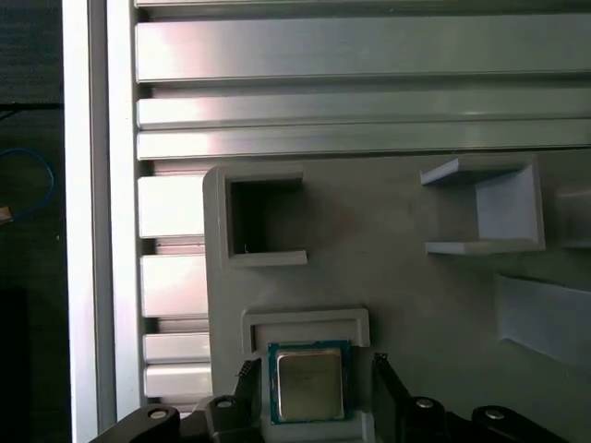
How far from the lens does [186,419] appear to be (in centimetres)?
10.8

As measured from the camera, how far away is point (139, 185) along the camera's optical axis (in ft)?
0.605

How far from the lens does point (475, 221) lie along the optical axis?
0.593 feet

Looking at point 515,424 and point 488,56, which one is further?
point 488,56

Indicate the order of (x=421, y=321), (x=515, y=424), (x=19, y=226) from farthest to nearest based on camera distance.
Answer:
(x=19, y=226) → (x=421, y=321) → (x=515, y=424)

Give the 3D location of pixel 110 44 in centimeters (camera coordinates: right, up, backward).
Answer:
(-9.6, 9.3, -18.6)

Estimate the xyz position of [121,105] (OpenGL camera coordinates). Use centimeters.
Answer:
(-8.9, 6.2, -18.5)

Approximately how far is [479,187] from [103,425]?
22.1 centimetres

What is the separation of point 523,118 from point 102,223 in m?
0.225

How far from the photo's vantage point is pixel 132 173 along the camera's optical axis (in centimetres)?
18.5

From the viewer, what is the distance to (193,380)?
0.183 metres

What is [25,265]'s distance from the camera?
1.024m

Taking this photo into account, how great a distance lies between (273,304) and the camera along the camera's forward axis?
177mm

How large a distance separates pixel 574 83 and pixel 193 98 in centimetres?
20.2

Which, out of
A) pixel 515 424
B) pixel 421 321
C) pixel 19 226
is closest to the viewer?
pixel 515 424

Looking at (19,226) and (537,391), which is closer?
(537,391)

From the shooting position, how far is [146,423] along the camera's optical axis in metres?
0.095

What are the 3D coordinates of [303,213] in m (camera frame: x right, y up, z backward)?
(0.004, 0.006, -0.179)

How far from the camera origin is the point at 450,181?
0.167 m

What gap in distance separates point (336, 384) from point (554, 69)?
19.5 centimetres

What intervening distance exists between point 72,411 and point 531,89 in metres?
0.289

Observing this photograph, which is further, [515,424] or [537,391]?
[537,391]
